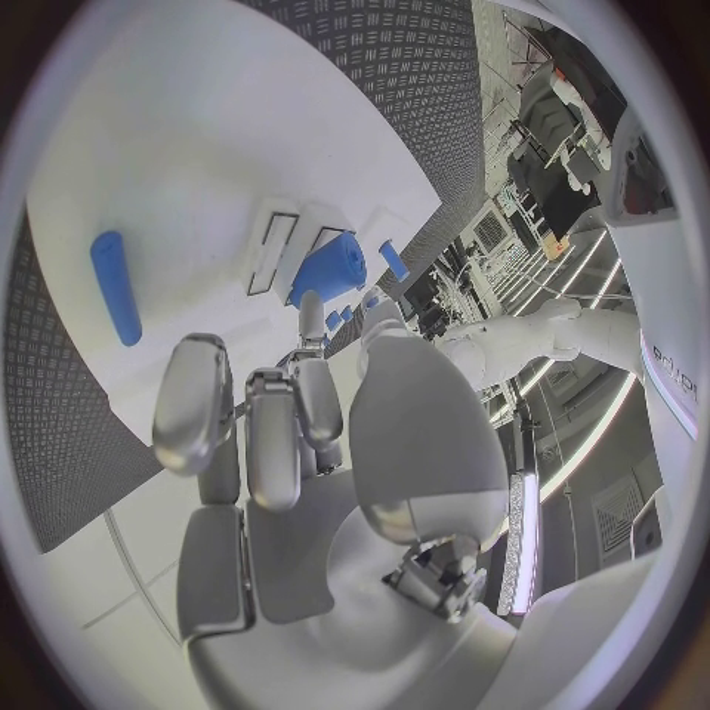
The spot at (488, 333) is at a depth of 32.7 cm.
From the camera's viewpoint, the farther of the spot at (213, 163) and the spot at (410, 161) is the spot at (410, 161).
The distance from the spot at (422, 314) to the spot at (410, 161) is 189.0 cm.
Measured in 3D, the distance from the spot at (488, 333) to the spot at (182, 309) is 43.9 cm.
The depth of the spot at (204, 210) is 7.0 cm.
The depth of the spot at (422, 314) is 189.5 cm.
Measured from the camera, the farther of the spot at (182, 309) and the spot at (505, 354) is the spot at (505, 354).
